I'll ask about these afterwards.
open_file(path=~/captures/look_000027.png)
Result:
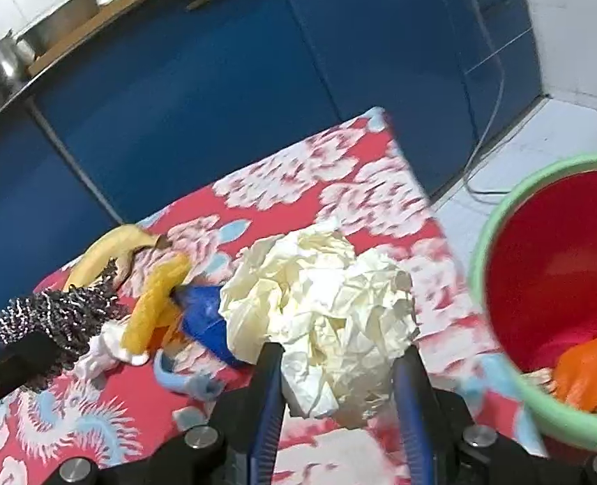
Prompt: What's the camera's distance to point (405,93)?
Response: 36.2 inches.

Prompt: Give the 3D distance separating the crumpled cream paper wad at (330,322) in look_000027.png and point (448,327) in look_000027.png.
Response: 6.1 inches.

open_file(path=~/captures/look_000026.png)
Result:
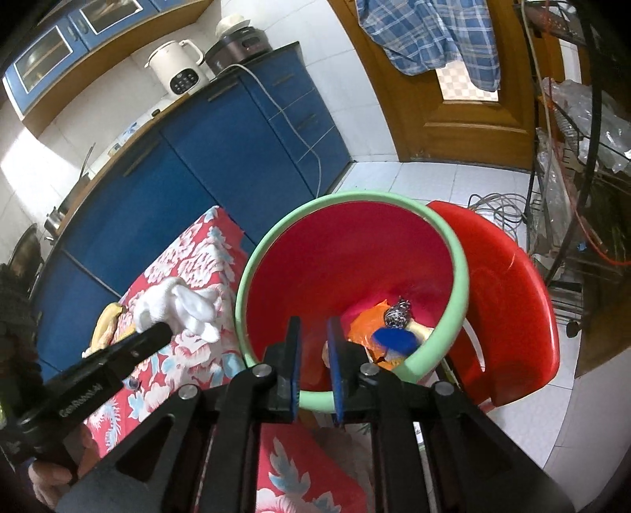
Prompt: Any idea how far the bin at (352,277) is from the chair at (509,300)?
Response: 9.6 inches.

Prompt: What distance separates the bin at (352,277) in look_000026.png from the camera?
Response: 15.3 inches.

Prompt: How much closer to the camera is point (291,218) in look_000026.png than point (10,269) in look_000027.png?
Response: 12.3 inches.

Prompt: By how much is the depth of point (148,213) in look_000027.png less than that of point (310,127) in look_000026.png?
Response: 11.8 inches.

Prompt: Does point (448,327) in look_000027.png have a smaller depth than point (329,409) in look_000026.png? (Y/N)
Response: N.

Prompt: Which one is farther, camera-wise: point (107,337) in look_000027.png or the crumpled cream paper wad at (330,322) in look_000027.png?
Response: Point (107,337) in look_000027.png.

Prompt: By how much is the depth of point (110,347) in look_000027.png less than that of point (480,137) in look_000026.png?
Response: 16.6 inches.

